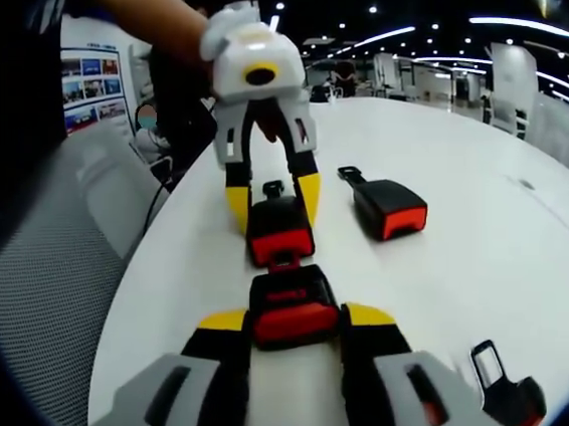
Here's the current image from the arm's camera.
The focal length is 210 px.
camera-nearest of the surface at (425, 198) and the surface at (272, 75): the surface at (272, 75)
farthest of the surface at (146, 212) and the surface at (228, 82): the surface at (146, 212)
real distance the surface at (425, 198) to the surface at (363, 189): 8.7 cm
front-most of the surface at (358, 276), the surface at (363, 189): the surface at (358, 276)
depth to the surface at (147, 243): 22.3 cm
